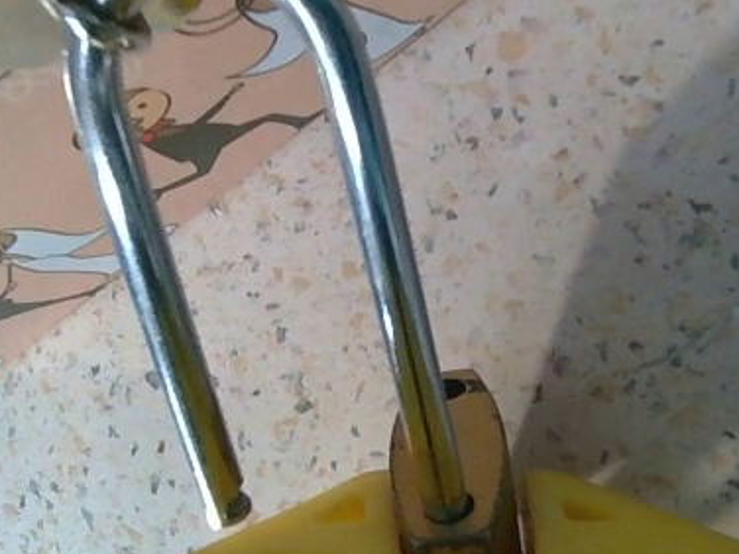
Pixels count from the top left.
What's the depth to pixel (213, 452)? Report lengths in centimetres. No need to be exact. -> about 8 centimetres
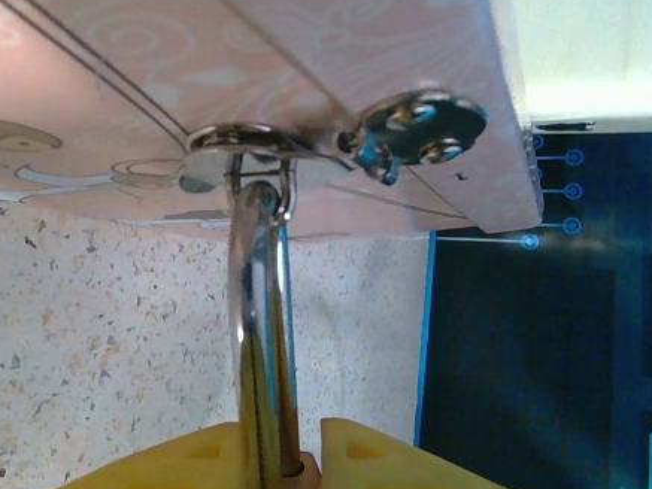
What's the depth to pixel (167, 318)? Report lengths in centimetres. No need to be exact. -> about 19 centimetres
